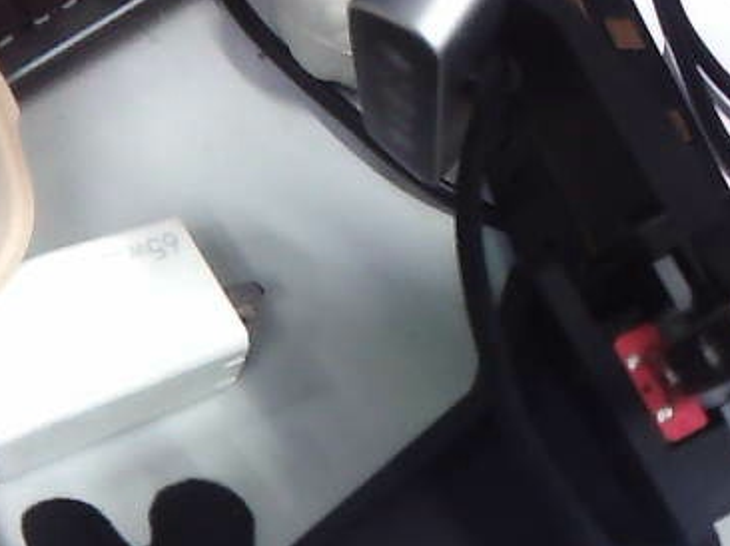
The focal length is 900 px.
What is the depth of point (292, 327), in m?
0.28
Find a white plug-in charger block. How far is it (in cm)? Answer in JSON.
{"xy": [118, 327], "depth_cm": 22.2}
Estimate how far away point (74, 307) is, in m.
0.22
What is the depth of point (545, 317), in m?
0.16
